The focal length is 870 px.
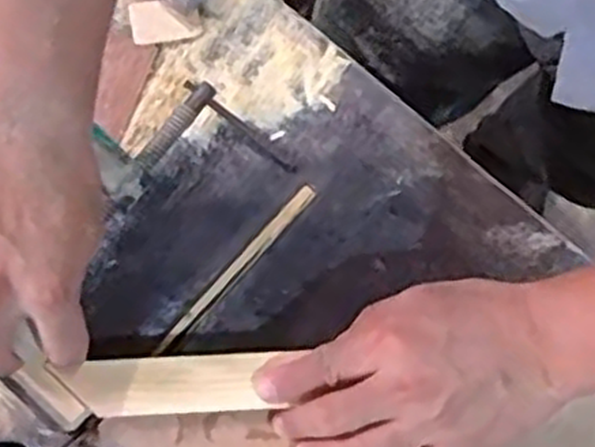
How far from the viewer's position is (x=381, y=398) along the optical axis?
1.551 ft

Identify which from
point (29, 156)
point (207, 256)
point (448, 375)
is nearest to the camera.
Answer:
point (29, 156)

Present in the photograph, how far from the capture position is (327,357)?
493 mm

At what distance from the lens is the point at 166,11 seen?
571mm

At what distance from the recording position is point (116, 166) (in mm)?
525

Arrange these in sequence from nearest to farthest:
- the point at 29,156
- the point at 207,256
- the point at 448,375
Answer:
1. the point at 29,156
2. the point at 448,375
3. the point at 207,256

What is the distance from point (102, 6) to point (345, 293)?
0.783 ft

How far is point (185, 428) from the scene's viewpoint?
523 millimetres

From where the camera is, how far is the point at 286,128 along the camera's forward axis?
0.57m

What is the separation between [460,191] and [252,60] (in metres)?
0.16

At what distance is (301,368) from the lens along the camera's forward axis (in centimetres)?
49.7

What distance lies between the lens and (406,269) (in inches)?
21.70

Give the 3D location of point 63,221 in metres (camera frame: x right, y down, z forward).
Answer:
(-0.119, -0.001, 0.438)

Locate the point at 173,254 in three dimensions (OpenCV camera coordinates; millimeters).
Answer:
(-79, 19, 552)

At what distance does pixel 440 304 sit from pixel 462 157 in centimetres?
13.3

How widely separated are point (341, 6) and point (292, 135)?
13.0 cm

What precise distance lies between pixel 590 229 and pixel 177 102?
0.98 meters

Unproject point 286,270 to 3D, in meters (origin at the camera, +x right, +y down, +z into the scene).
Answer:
(-0.007, 0.030, 0.551)

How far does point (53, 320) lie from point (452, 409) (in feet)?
0.71

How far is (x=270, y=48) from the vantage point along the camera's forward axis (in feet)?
1.90

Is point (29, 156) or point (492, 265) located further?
point (492, 265)

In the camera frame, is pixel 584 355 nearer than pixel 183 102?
Yes

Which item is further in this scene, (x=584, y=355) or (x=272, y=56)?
(x=272, y=56)
